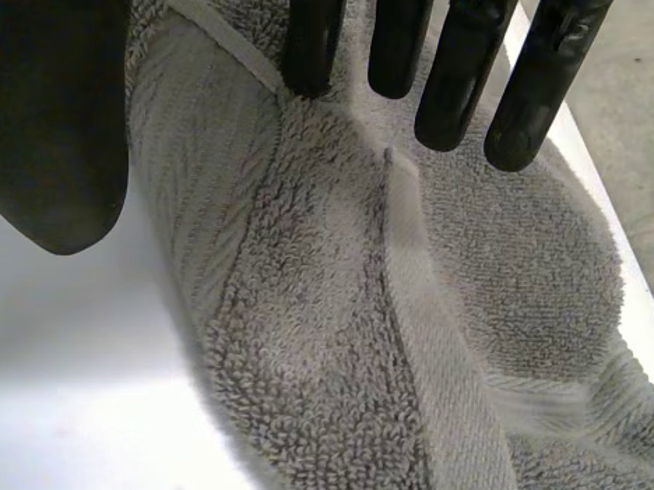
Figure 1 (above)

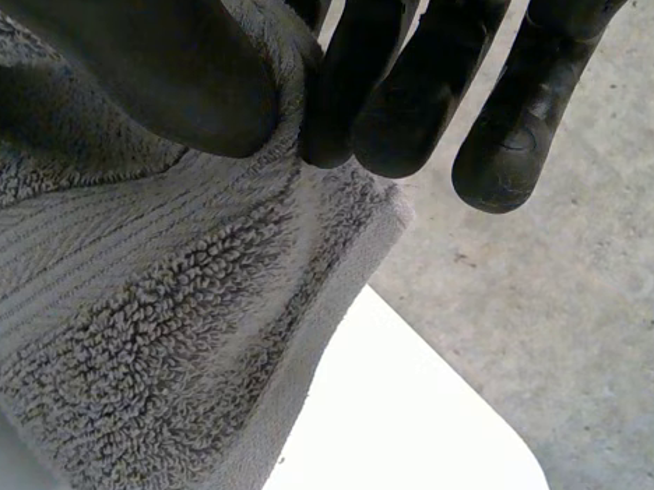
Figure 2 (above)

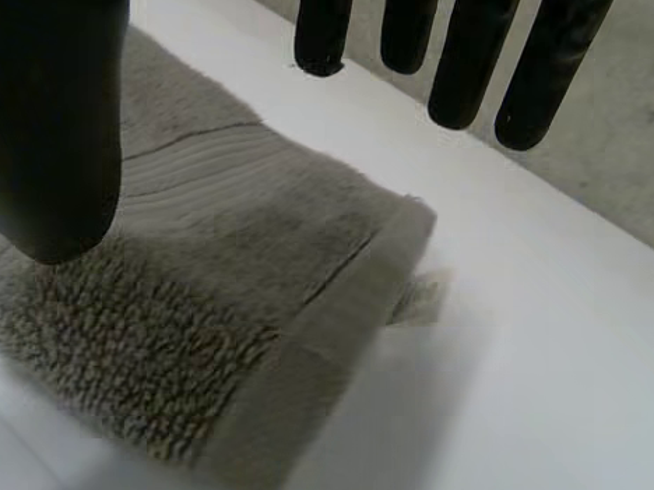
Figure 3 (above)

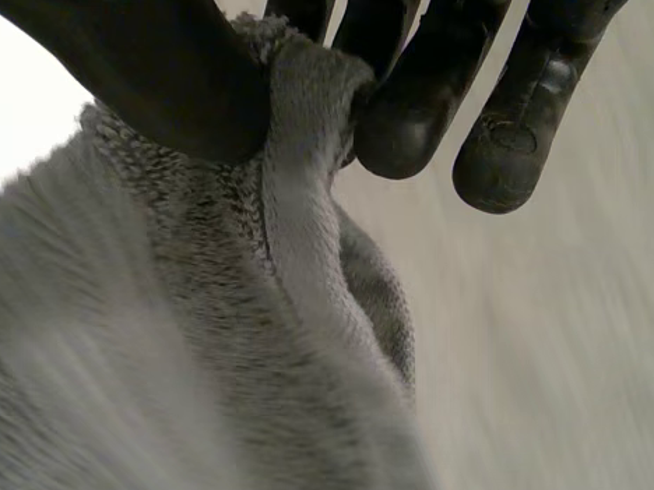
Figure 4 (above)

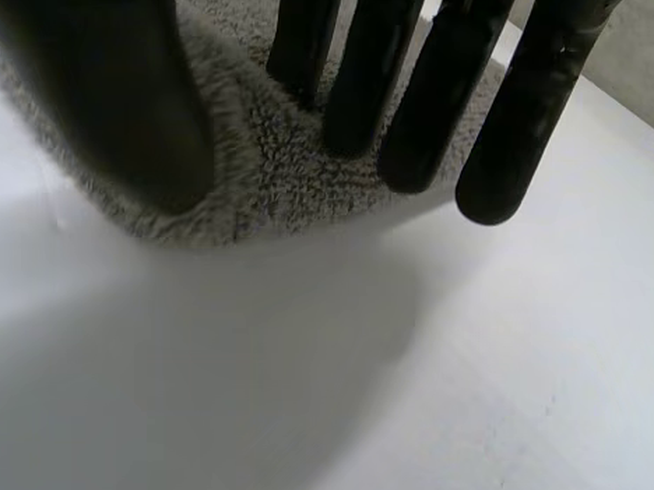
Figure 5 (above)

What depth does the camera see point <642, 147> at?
Point <642, 147> sits about 0.525 meters away.
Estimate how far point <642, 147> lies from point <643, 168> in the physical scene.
They're about 0.042 meters apart.
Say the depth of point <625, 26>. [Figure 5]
Somewhere near 0.571 meters.
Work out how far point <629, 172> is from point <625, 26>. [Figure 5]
0.200 meters
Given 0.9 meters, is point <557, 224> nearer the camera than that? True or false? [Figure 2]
True.
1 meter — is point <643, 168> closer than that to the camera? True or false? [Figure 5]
True.
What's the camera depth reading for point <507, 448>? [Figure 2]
Close to 0.641 meters.
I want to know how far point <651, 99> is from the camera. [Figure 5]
I'd estimate 0.577 meters.
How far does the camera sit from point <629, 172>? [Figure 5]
Its depth is about 0.477 meters.
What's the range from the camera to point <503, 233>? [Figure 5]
Somewhere near 0.362 meters.
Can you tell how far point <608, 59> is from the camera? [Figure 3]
Roughly 0.514 meters.
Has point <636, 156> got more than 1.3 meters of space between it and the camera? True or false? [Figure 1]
False.
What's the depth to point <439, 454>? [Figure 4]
I'd say 0.608 meters.
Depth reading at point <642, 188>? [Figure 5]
That's 0.467 meters.
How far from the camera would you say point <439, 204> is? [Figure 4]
Maybe 0.594 meters.
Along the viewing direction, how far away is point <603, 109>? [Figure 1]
I'd say 0.725 meters.
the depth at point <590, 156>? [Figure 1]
About 0.727 meters.
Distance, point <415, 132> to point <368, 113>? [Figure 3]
Roughly 0.051 meters.
